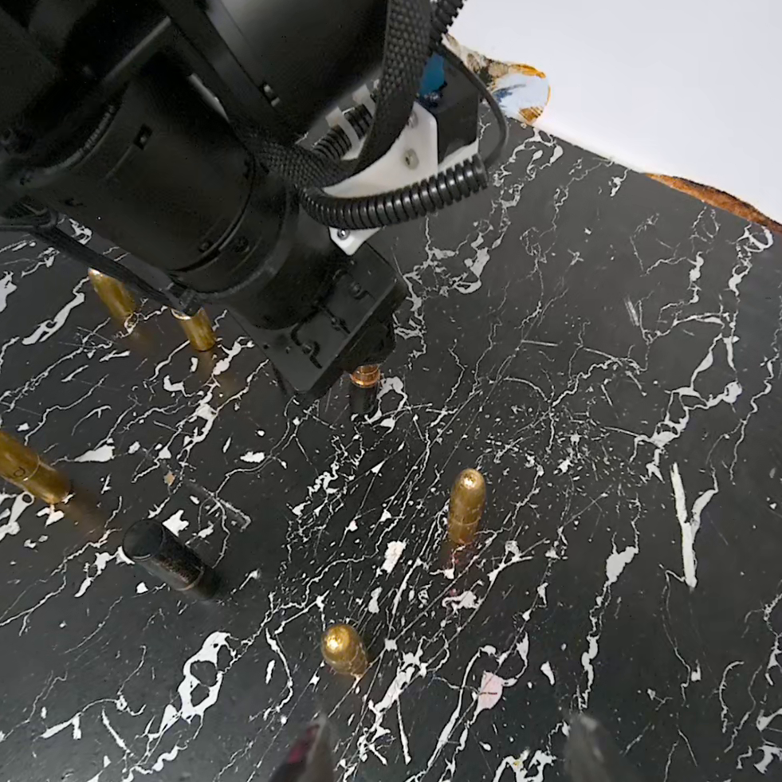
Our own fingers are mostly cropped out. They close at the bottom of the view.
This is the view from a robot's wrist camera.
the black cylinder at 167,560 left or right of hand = left
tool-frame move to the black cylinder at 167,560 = left: 14.0 cm, down: 7.5 cm, forward: 14.4 cm
